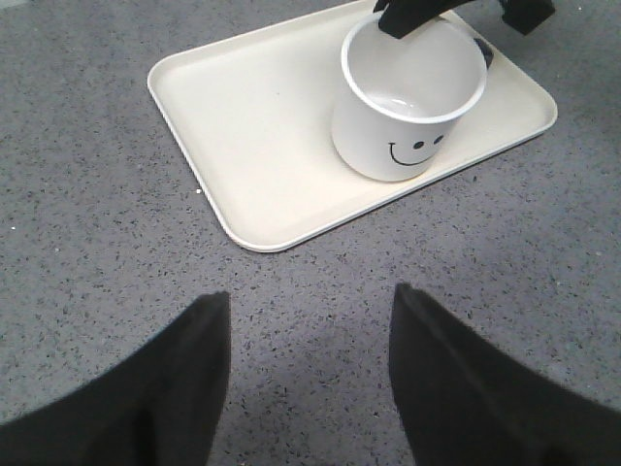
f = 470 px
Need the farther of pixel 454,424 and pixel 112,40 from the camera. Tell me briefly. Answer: Between pixel 454,424 and pixel 112,40, the one lying at greater depth is pixel 112,40.
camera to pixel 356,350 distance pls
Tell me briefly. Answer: From the lens, pixel 356,350 is about 11.5 inches away.
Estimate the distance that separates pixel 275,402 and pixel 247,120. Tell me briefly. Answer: The vector from pixel 275,402 to pixel 247,120 has a length of 8.9 inches.
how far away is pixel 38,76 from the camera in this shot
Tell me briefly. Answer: Measured from the camera, pixel 38,76 is 16.5 inches away.
